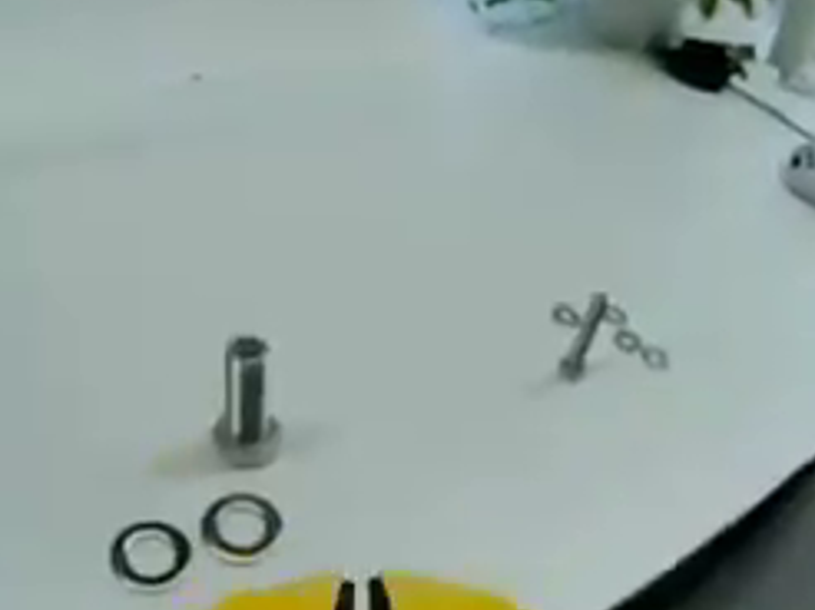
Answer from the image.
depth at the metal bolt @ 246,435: 0.330 metres.
